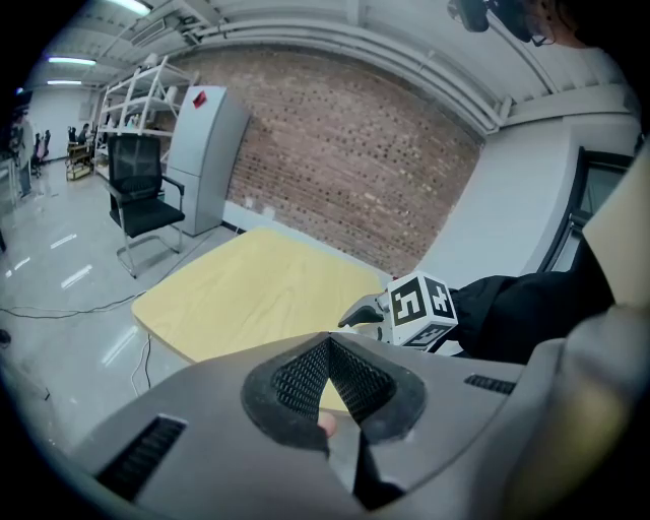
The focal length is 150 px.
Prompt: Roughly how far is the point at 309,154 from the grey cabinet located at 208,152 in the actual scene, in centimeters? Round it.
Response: approximately 98 cm

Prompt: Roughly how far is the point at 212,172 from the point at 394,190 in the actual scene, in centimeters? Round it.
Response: approximately 190 cm

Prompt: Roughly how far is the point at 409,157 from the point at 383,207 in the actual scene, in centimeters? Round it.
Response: approximately 62 cm

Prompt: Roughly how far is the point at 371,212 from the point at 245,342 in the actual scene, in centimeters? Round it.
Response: approximately 167 cm

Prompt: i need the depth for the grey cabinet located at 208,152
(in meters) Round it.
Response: approximately 1.02 m

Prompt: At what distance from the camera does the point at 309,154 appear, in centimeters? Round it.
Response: approximately 143 cm

